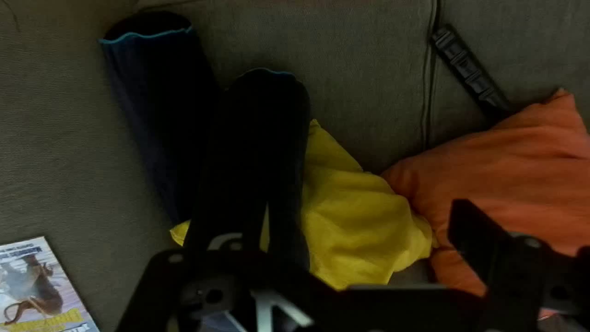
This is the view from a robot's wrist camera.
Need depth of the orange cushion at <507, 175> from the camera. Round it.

About 0.60 meters from the camera.

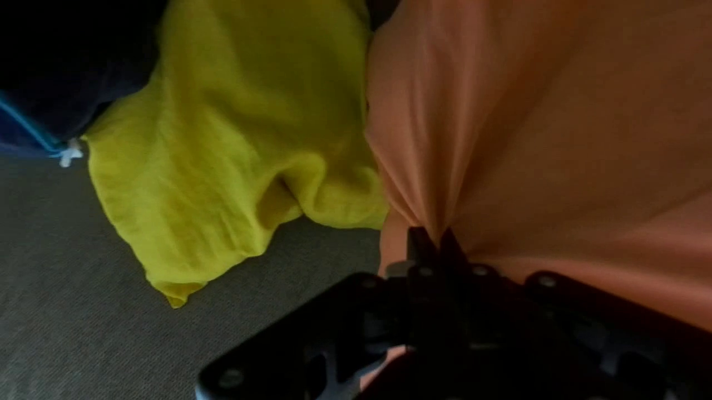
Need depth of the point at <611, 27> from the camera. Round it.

About 0.20 meters from the camera.

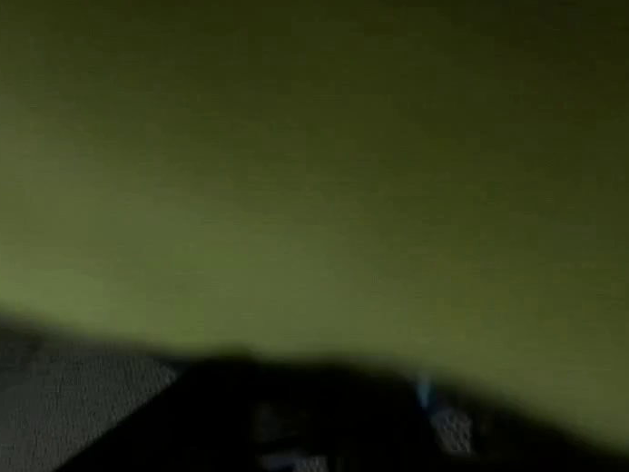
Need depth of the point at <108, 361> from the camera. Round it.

About 0.33 meters from the camera.

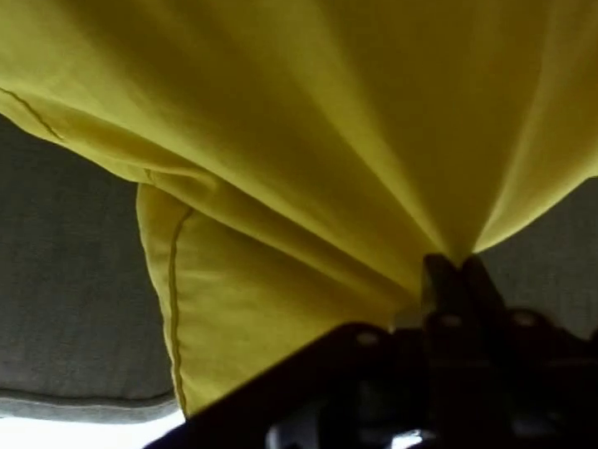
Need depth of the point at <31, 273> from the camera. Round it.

About 0.55 meters from the camera.

